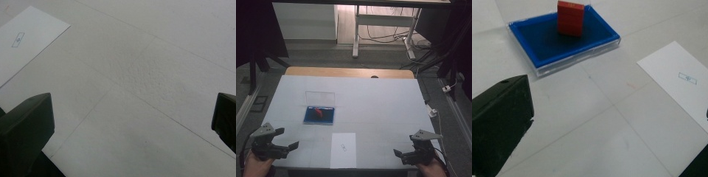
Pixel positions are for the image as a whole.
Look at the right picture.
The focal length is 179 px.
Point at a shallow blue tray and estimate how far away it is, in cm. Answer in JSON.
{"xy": [541, 43], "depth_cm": 23.0}
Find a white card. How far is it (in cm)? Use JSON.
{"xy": [680, 86], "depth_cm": 26.4}
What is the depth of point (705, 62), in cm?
30.8
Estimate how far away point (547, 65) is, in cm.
21.7
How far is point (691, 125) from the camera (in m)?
0.232
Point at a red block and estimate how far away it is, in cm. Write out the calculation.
Position in the image: (570, 17)
Opposite edges: (557, 16), (582, 20)
Size in the image = √((582 - 557)² + (20 - 16)²) = 25 px
Physical size ≈ 3.2 cm
Depth = focal length · physical size / size in the image = 179 · 3.2 / 25 = 22.9 cm
